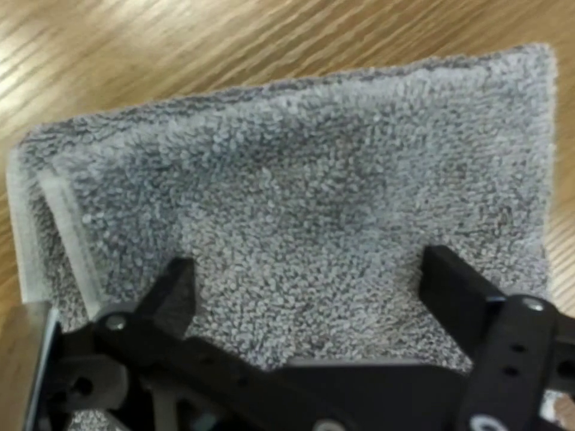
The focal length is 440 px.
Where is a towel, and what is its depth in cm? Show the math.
Pixel: (294, 180)
Opposite edges: (19, 274), (549, 199)
Apparent size = sqrt((549 - 19)^2 + (274 - 199)^2) = 535 px
True size ≈ 19.7 cm
Depth = focal length * true size / apparent size = 440 * 19.7 / 535 = 16.2 cm
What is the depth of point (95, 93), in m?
0.148
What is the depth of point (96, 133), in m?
0.144
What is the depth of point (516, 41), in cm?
16.7
